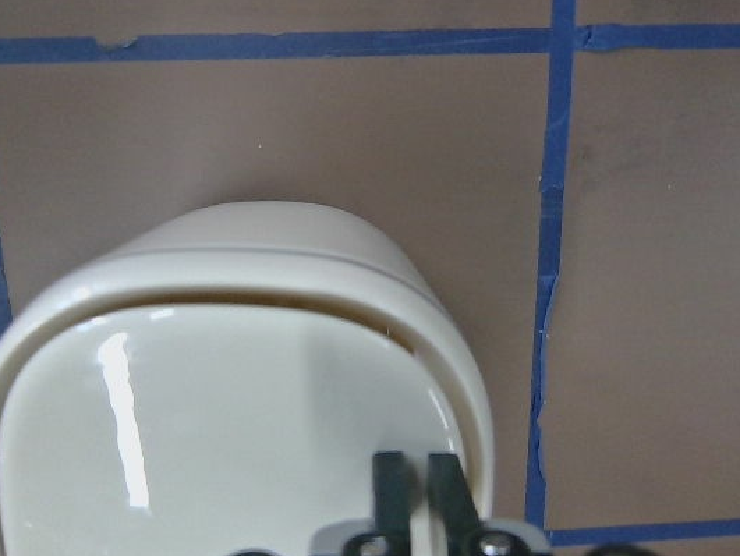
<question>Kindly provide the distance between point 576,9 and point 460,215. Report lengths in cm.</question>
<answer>Straight line: 9.7 centimetres.</answer>
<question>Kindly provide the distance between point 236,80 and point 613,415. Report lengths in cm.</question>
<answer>Straight line: 23.3 centimetres.</answer>
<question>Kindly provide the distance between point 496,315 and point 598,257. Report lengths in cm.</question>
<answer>Straight line: 5.3 centimetres.</answer>
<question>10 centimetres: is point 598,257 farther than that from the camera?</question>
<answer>yes</answer>
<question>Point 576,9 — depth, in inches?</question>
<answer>10.3 inches.</answer>
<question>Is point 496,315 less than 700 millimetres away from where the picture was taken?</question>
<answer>yes</answer>
